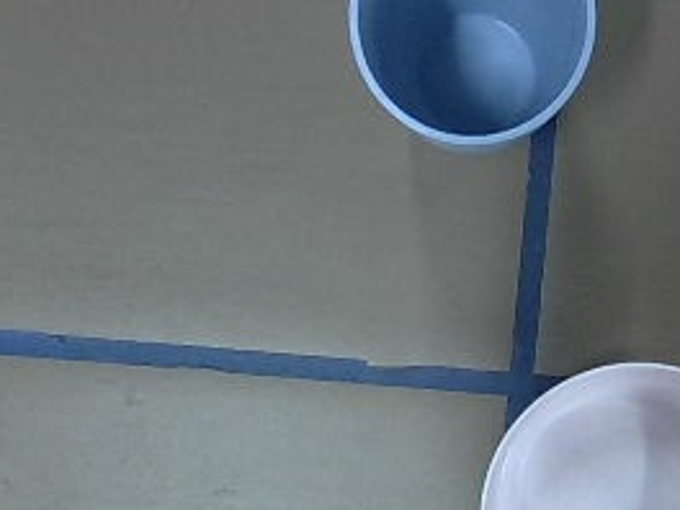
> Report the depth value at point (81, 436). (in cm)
It's about 50.4cm away.
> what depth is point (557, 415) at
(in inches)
It's about 18.7in away.
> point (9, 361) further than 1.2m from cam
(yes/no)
No.
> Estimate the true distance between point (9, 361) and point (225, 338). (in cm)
roughly 9.0cm
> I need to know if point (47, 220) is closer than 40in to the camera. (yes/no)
Yes.
